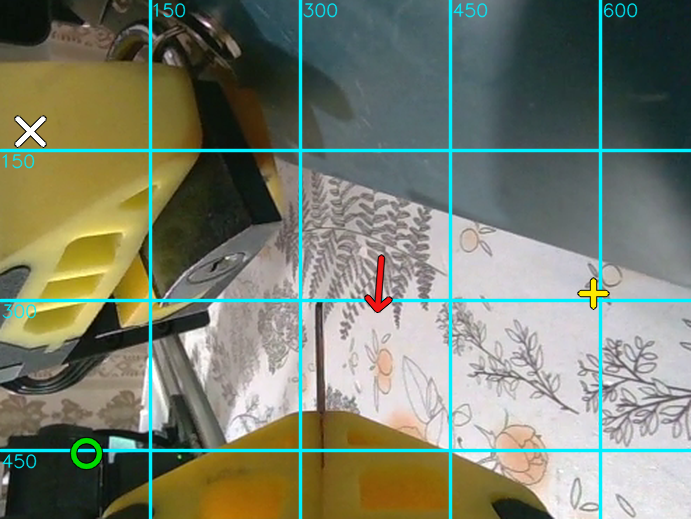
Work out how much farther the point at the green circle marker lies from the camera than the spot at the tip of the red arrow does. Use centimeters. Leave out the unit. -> 18.4
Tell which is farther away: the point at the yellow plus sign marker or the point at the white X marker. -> point at the yellow plus sign marker
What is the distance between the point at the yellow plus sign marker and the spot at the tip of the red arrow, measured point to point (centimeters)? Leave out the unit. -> 10.1
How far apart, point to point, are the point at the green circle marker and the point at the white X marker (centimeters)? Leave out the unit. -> 40.1
